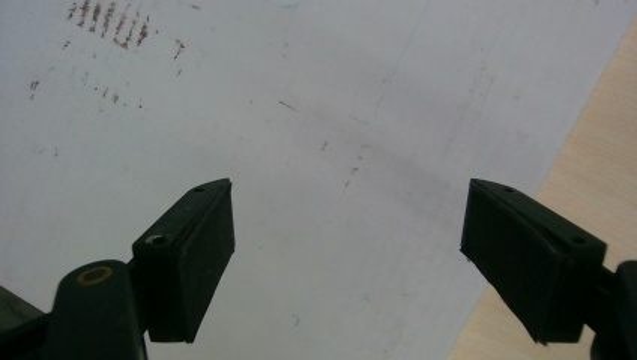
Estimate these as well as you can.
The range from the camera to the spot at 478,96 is 22.3 cm.
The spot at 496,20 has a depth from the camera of 22.1 cm.
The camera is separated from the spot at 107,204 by 26.0 cm.
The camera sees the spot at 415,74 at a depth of 22.8 cm.
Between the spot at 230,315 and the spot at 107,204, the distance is 13.3 cm.
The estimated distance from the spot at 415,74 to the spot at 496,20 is 6.5 cm.
